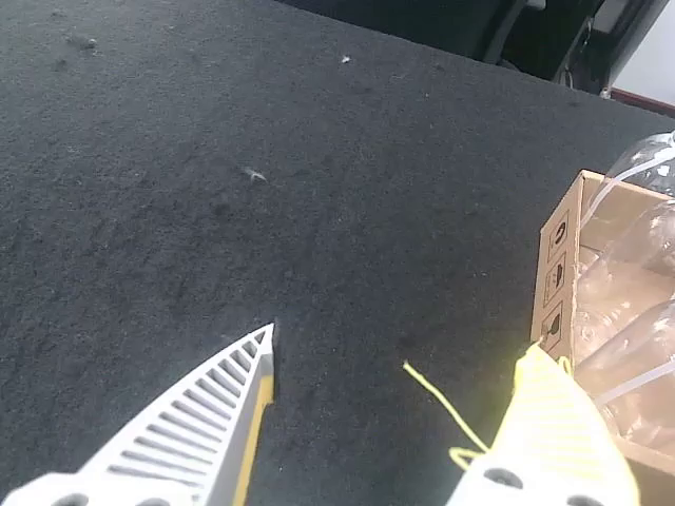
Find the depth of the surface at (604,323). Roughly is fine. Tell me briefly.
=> Looks like 25 cm.
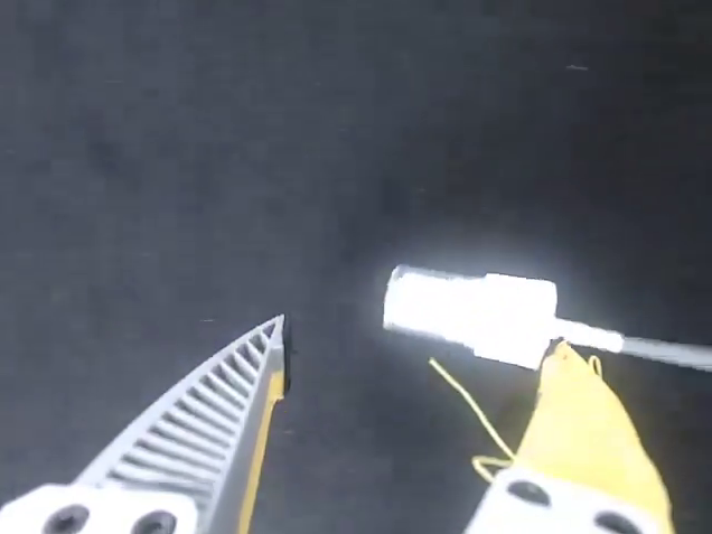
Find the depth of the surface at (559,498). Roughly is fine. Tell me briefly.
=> Looks like 7 cm.
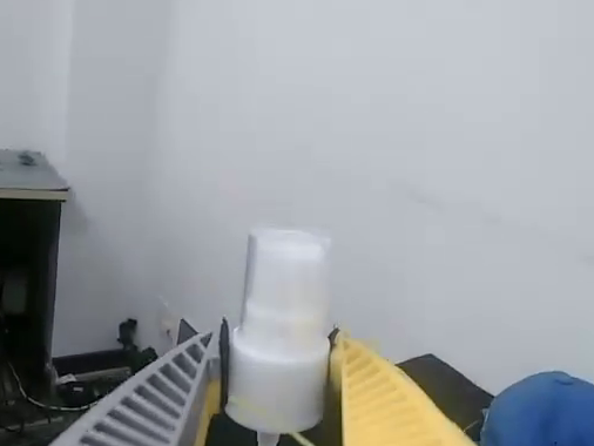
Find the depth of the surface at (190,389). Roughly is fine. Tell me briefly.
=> Looks like 10 cm.
